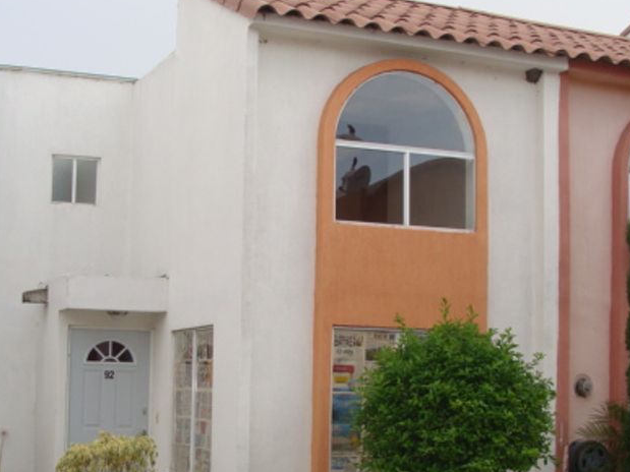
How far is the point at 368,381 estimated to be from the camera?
10777mm

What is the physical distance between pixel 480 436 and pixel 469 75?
175 inches

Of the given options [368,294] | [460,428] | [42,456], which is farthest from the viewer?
[42,456]

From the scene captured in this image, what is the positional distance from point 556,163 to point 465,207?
4.00ft

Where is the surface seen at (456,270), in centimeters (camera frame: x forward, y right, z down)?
(1215, 154, 37)

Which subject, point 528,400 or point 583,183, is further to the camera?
point 583,183

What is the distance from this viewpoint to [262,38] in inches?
463

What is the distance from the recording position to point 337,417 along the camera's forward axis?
11662mm

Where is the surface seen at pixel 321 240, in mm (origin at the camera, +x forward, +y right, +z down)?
(11688, 64, 49)

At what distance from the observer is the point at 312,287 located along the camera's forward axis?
1169 centimetres

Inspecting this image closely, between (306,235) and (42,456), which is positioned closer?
(306,235)

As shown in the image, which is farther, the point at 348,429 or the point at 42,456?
the point at 42,456

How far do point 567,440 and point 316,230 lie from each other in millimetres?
3747

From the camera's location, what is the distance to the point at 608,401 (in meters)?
12.8

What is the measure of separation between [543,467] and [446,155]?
11.9ft

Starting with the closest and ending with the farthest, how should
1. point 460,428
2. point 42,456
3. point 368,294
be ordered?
point 460,428 → point 368,294 → point 42,456

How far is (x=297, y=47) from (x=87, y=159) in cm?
489

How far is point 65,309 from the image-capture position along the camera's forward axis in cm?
1369

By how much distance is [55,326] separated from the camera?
1384 cm

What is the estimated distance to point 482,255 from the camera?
12.3 m

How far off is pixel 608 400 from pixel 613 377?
269 millimetres

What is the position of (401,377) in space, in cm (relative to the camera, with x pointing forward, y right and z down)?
(1034, 81, 132)

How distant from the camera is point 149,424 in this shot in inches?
557
